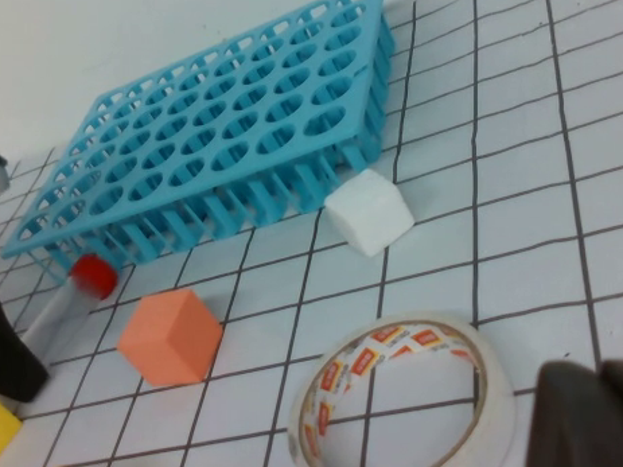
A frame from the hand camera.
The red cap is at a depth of 521 mm.
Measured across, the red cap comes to 29 mm.
